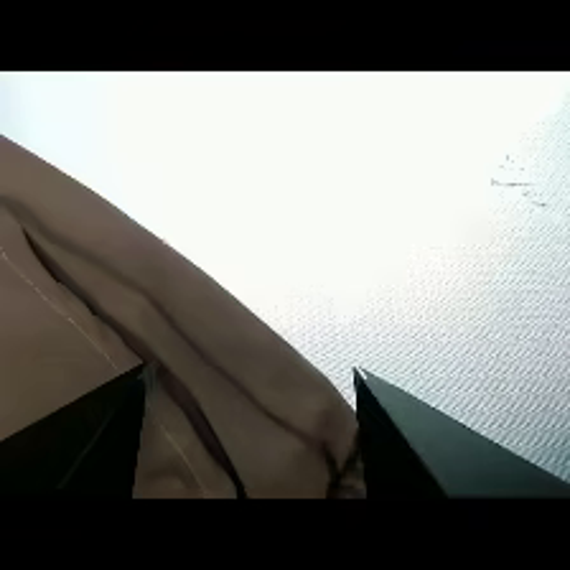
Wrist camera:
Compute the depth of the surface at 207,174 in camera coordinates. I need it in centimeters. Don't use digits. Seventeen centimetres
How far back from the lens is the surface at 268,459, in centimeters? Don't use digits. Eighteen centimetres
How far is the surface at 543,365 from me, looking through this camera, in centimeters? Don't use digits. Seventeen centimetres
